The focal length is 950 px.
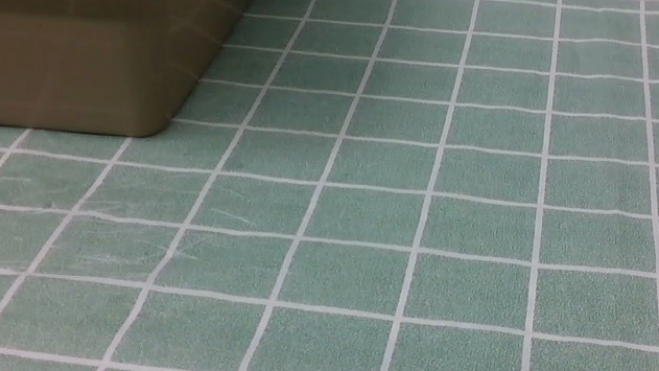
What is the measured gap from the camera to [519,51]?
0.515m

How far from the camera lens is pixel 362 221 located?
395mm

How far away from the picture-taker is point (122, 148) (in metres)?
0.447

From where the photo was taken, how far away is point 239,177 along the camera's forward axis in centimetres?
42.5

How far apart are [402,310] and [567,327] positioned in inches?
2.39

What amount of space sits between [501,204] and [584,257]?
0.154ft

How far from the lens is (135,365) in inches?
13.09

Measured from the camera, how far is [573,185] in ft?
1.348

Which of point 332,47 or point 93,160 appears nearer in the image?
point 93,160

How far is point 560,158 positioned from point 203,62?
0.614 feet

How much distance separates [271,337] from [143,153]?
0.458 feet

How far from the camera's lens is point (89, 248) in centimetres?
38.8

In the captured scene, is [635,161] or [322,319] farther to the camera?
[635,161]

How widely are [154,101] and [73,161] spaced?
0.147ft

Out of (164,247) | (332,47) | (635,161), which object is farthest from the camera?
(332,47)

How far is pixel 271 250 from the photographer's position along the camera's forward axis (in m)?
0.381

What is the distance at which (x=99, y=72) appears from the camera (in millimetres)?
423

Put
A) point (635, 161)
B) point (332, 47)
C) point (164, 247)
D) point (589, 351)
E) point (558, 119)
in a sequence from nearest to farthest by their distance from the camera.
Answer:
point (589, 351) → point (164, 247) → point (635, 161) → point (558, 119) → point (332, 47)

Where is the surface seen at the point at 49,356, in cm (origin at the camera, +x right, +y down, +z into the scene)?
(-9.7, 6.0, 33.8)

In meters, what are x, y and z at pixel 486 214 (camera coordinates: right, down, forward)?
(0.066, 0.012, 0.396)

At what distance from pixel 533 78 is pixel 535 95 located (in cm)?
1.8

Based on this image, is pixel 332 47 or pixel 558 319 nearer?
pixel 558 319

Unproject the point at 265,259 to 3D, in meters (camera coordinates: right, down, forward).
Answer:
(-0.025, 0.029, 0.377)
